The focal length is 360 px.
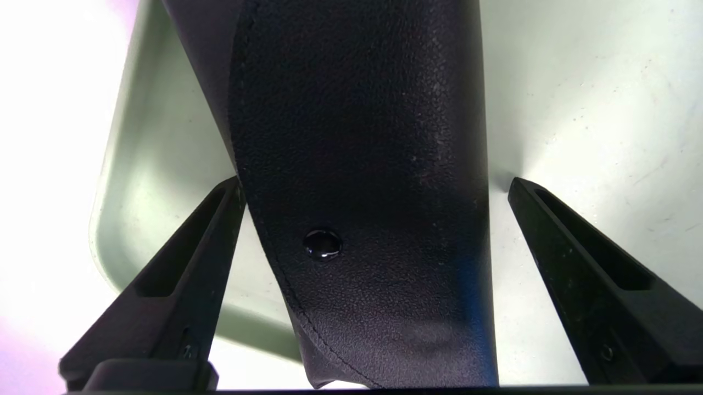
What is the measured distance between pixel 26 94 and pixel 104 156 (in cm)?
2.8

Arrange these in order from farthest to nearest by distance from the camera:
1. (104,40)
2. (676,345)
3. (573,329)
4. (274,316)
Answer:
(274,316), (104,40), (573,329), (676,345)

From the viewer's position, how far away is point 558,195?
0.134 m

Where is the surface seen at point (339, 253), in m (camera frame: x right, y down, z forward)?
(-0.003, 0.014, 0.095)

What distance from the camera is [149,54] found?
104 mm

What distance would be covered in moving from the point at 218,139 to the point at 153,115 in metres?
0.021

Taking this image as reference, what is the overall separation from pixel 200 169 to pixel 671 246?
19.1 centimetres

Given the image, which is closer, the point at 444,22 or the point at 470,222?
the point at 444,22

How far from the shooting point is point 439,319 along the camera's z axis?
10.5 cm

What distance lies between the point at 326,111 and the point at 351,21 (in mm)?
19

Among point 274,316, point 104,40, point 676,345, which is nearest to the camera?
point 676,345

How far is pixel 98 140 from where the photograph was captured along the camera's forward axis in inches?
4.79

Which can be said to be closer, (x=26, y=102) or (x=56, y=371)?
(x=26, y=102)

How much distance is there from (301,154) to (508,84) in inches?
3.02

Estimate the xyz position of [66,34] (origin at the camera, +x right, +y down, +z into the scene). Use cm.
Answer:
(-8.7, -5.1, 10.8)

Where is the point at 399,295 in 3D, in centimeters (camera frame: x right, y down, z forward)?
(1.4, 2.7, 10.1)

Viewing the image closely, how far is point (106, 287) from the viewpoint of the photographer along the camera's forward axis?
0.148 metres

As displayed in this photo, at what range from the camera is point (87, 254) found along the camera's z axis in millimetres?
141

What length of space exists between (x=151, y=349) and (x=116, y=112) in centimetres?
8.8

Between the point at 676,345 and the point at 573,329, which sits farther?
the point at 573,329

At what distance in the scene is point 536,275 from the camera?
0.151 m

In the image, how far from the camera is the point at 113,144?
119 millimetres

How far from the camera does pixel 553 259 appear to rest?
94mm
